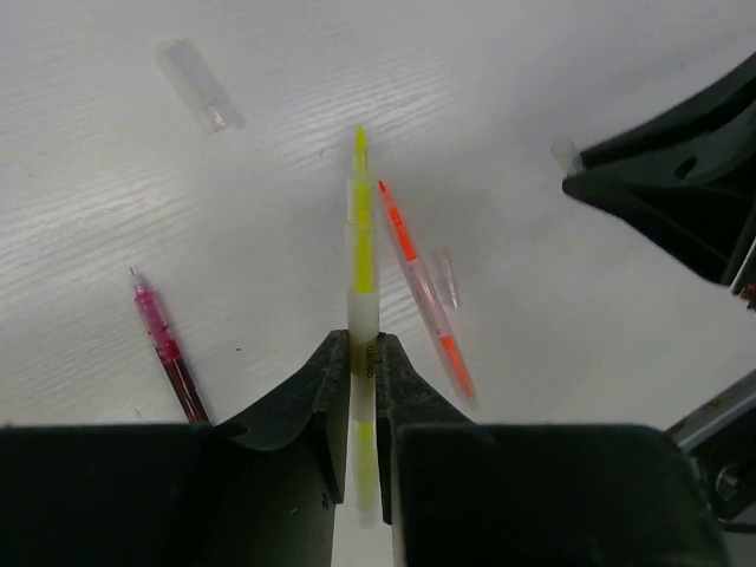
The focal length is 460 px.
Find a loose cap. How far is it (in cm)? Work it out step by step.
Location: (201, 85)
Edges: (182, 99), (216, 77)
Size in pixels = √((216 - 182)² + (99 - 77)²) = 40 px
Physical size ≈ 1.9 cm
Depth = focal length × physical size / size in pixels = 460 × 1.9 / 40 = 21.9 cm
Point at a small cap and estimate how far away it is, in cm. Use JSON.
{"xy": [444, 275], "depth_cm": 26.4}
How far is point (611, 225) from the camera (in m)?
0.297
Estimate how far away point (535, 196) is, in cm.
27.6
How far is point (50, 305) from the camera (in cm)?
20.5
